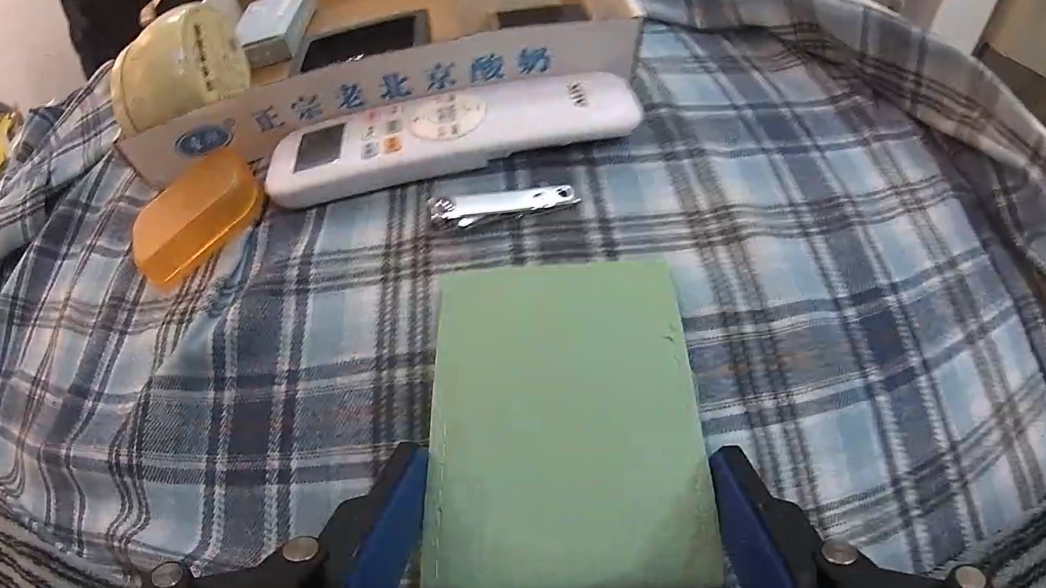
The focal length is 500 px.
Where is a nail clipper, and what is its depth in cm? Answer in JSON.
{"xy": [507, 209], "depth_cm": 16.3}
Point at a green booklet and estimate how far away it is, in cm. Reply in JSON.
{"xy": [563, 414], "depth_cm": 12.3}
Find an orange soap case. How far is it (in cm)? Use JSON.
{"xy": [197, 221], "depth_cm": 14.4}
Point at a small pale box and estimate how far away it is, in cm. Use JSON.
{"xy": [277, 23], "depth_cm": 20.8}
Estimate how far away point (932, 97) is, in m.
0.178
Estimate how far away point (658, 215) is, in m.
0.164
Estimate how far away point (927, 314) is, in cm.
14.5
